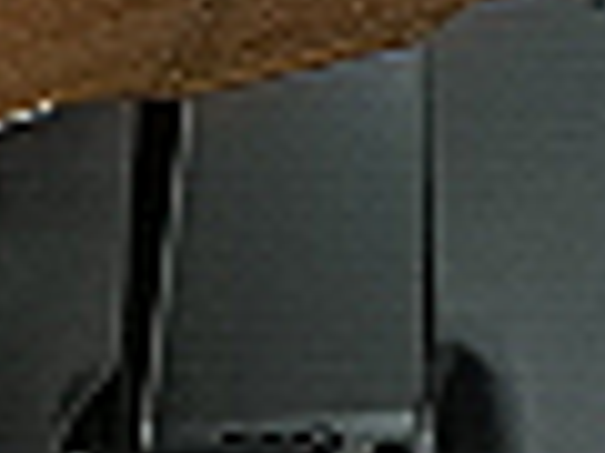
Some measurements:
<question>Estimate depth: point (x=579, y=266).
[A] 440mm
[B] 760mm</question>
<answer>A</answer>
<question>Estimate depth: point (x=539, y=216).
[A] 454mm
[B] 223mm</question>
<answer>A</answer>
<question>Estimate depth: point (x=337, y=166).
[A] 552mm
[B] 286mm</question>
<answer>A</answer>
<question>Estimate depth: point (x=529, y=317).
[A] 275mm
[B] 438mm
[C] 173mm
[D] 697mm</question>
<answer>B</answer>
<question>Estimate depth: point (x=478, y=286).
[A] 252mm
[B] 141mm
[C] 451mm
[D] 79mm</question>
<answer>C</answer>
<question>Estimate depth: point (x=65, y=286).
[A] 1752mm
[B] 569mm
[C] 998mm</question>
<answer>B</answer>
